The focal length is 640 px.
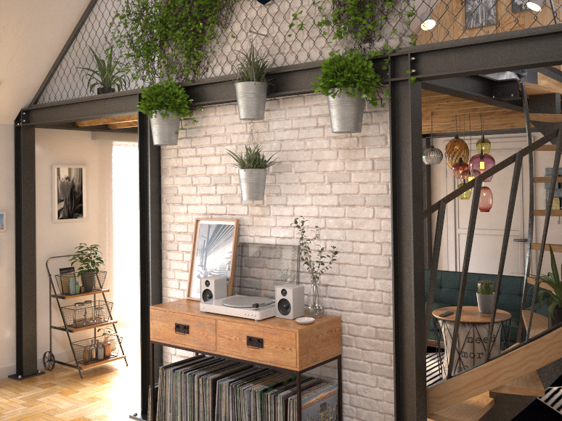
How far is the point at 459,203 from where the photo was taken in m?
8.42

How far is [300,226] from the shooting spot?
3.97 metres

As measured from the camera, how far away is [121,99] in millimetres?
5198

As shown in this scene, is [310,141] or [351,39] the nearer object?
[351,39]

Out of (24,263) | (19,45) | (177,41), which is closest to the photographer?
(177,41)

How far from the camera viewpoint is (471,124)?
6933 millimetres

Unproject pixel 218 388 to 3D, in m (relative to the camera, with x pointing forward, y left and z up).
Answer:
(4.06, 0.38, -1.10)

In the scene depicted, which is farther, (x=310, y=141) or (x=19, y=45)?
(x=19, y=45)

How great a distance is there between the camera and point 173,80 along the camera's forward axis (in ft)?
15.2

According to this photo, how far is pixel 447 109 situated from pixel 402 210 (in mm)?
2042

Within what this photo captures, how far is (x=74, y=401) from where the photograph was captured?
5483mm

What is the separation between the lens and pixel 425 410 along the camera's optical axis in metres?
3.68

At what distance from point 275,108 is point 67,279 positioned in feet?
10.9

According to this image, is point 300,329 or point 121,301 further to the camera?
point 121,301

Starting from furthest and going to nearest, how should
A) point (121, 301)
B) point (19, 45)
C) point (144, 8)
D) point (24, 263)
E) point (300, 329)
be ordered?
point (121, 301), point (24, 263), point (19, 45), point (144, 8), point (300, 329)

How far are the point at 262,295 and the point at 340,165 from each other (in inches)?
41.2

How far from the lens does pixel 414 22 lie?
28.0ft

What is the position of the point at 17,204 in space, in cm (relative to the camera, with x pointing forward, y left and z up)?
(618, 249, 6)

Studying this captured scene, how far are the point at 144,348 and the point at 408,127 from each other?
278 cm

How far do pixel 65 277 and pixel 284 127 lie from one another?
3.32 metres

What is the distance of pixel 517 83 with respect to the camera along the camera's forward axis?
451cm

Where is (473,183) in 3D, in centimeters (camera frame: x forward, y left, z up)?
(360, -109, 15)

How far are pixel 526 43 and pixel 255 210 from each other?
2.06 m
